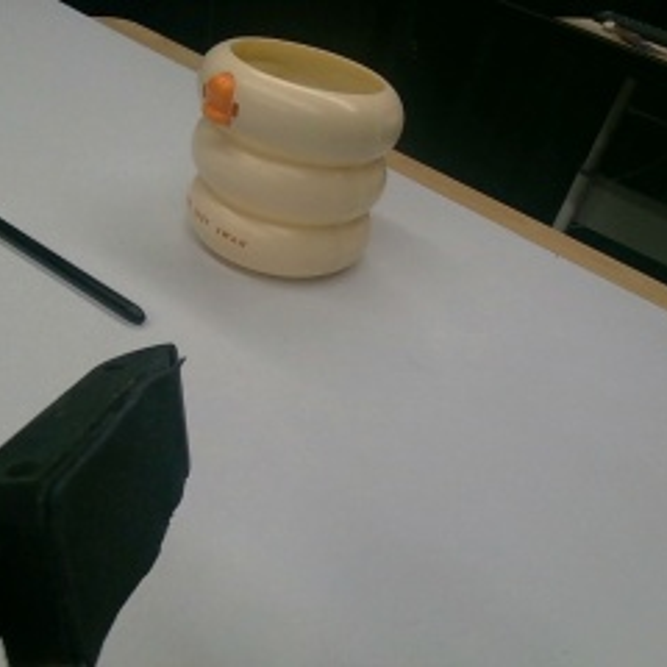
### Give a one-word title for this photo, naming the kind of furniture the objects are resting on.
Table

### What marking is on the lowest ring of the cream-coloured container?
Small dark lettering

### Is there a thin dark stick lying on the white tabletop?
Yes, a thin dark stick lies on the tabletop at the left.

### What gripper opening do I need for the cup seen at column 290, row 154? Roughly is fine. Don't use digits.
ninety-seven millimetres

